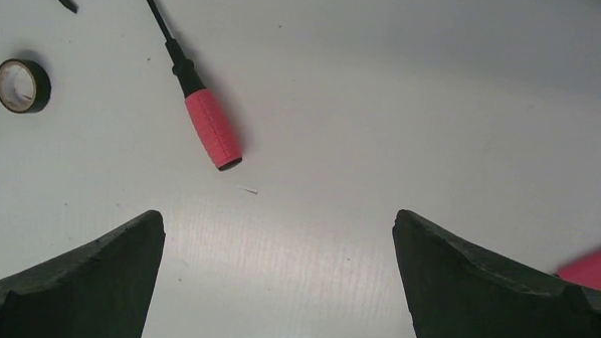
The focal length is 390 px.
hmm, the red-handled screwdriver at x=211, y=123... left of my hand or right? Left
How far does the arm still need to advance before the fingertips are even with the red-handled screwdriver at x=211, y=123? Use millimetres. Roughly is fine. 110 mm
